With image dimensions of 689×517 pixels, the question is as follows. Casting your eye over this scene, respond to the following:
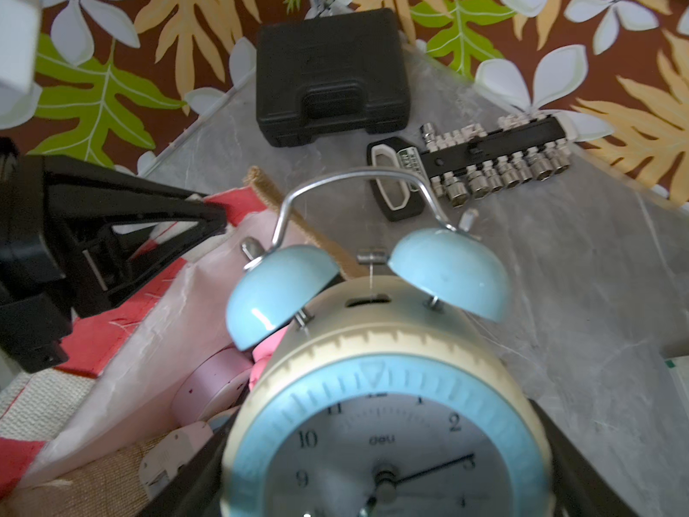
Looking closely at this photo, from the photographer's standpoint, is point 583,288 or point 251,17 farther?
point 251,17

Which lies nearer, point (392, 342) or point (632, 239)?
point (392, 342)

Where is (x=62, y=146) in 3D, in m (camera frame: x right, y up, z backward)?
(-0.401, 0.150, -0.450)

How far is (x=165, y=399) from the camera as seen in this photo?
27.9cm

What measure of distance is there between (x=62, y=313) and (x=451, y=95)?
1.767 feet

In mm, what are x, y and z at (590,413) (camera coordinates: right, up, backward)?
(301, -176, -330)

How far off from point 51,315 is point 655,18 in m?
0.562

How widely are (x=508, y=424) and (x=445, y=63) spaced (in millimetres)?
610

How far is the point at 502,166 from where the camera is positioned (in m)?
0.415

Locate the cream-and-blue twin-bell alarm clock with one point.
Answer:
(381, 403)

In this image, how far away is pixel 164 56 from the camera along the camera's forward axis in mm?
477

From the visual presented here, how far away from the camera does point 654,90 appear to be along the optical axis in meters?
0.333

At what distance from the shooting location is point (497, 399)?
0.064 metres

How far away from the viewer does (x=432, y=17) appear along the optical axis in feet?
1.572

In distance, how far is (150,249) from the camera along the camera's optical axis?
18.8 centimetres

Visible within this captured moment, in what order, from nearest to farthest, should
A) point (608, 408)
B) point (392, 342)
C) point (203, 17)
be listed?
1. point (392, 342)
2. point (608, 408)
3. point (203, 17)

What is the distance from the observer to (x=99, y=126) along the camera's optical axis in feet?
1.537

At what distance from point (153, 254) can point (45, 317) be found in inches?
2.42
